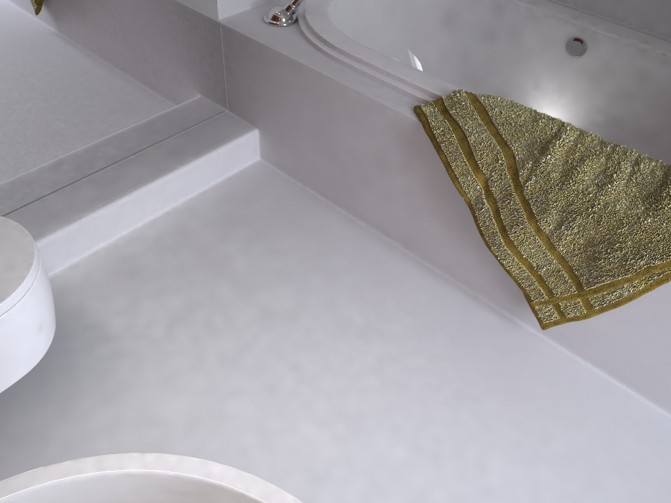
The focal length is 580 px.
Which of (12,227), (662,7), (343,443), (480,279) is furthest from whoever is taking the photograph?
(662,7)

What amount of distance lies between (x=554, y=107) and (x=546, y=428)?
1244 millimetres

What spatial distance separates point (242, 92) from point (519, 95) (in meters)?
1.05

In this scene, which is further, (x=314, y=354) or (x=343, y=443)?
(x=314, y=354)

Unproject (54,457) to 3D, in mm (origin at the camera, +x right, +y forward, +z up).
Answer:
(-627, 1297, -460)

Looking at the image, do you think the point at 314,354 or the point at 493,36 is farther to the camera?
the point at 493,36

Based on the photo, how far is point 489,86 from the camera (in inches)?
89.7

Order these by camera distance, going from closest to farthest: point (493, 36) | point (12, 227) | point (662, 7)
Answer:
point (12, 227) → point (662, 7) → point (493, 36)

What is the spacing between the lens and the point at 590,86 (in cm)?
203

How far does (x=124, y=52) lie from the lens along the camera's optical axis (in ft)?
5.49

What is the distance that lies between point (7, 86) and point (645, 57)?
1.88 meters

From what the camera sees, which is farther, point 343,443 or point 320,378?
point 320,378

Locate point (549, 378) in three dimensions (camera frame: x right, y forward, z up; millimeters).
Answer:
(558, 1516, -331)

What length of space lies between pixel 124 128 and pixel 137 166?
0.12 m

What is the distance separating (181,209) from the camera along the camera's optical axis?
191 cm

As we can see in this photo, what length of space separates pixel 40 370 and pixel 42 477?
1.18 metres

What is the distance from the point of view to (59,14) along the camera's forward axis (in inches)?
58.2

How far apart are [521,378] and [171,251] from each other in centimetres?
107

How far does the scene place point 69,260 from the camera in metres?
1.70

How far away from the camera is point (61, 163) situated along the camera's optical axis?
1.70 metres

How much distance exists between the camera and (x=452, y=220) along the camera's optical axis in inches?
63.9

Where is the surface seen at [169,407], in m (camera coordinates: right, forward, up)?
(-0.40, 1.40, -0.38)

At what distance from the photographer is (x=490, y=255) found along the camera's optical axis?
159 centimetres
